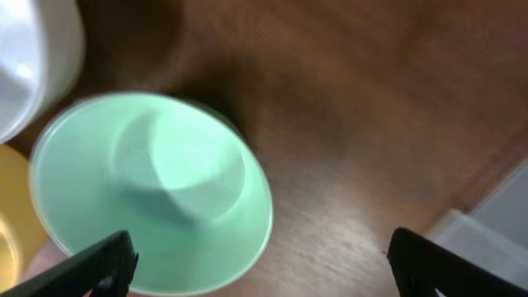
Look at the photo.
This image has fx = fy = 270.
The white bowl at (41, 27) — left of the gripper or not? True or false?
true
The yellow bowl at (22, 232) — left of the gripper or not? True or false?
true
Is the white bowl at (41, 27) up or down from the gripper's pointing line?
Move up.
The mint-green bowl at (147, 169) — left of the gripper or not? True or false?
true
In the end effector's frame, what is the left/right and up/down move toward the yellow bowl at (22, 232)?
Shift 13.9 cm left and 3.8 cm down.
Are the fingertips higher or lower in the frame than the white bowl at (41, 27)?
The fingertips are lower in the frame.
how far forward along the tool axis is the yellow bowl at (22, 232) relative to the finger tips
I'd say 4.5 cm.
